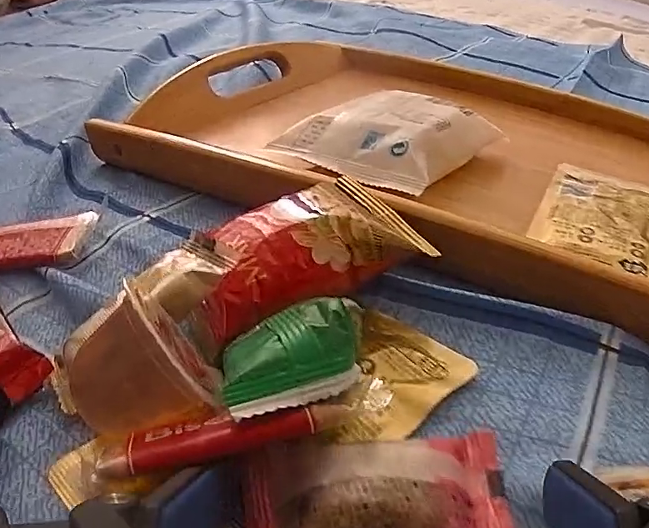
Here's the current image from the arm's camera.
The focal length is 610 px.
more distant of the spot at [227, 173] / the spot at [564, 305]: spot at [227, 173]
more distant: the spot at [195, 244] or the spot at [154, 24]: spot at [154, 24]
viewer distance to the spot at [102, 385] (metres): 0.17
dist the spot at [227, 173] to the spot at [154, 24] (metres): 0.56
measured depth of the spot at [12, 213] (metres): 0.30
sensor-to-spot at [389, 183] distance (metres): 0.29
